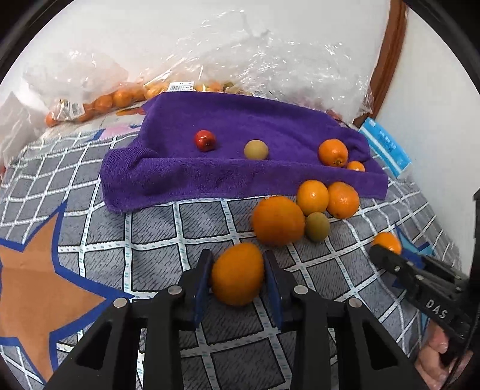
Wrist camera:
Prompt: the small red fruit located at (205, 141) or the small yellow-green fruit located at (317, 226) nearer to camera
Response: Closer: the small yellow-green fruit

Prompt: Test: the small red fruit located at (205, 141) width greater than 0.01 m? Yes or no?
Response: Yes

